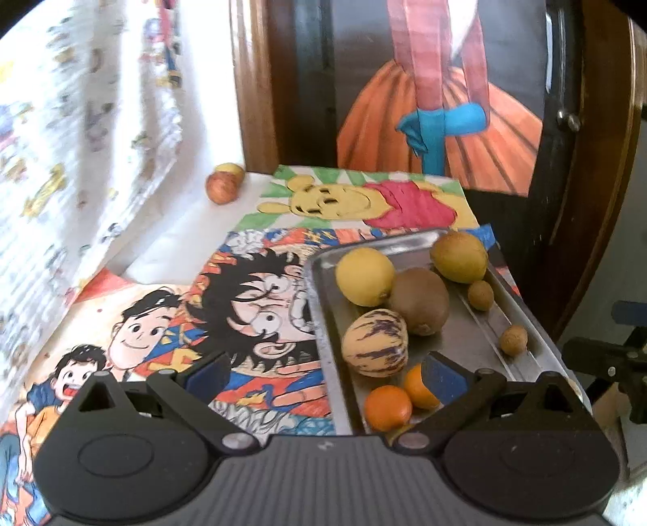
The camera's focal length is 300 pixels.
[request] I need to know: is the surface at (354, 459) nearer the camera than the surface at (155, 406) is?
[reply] yes
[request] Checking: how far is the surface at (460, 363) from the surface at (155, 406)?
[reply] 22.4 cm
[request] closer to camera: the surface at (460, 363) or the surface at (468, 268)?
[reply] the surface at (460, 363)
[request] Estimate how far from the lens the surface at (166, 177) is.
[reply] 43.0 cm
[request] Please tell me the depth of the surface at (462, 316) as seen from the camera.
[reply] 26.5 cm
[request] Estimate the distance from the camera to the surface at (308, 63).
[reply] 60.8 cm
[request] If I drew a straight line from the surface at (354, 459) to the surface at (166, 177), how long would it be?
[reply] 51.2 cm
